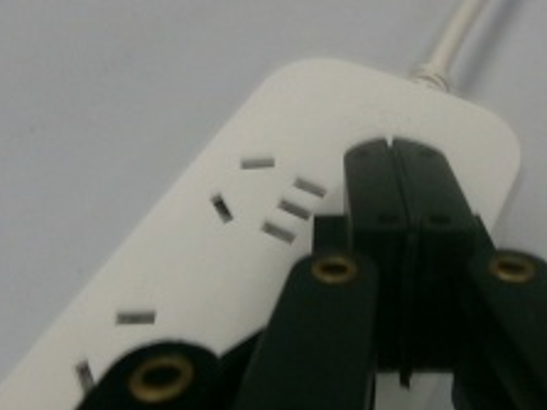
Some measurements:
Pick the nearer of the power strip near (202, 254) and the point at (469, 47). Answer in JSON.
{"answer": "power strip near (202, 254)"}
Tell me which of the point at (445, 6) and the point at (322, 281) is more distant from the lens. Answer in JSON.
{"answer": "point at (445, 6)"}
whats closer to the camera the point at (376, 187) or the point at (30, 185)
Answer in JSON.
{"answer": "point at (376, 187)"}
